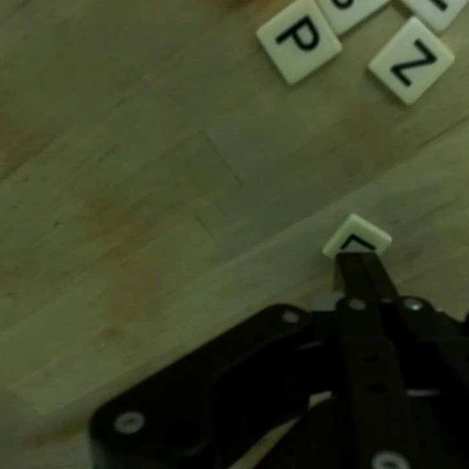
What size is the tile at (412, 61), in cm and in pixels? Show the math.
True size ≈ 1.8 cm
Endpoints: (390, 40), (433, 82)
Apparent size = √((433 - 390)² + (82 - 40)²) = 60 px
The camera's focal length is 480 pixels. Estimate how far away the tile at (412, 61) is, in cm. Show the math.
Distance from the camera = focal length · true size / apparent size = 480 · 1.8 / 60 = 14.4 cm
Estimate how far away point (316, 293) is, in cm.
19.0
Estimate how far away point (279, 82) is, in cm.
14.7
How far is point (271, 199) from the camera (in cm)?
16.8
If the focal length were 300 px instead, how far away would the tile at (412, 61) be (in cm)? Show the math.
Distance from the camera = focal length · true size / apparent size = 300 · 1.8 / 60 = 9.0 cm
